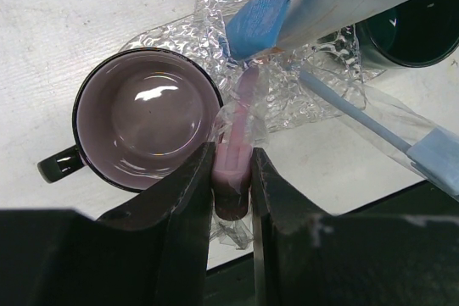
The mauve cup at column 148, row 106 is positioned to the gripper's left.
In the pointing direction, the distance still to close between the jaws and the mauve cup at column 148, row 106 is 97 millimetres.
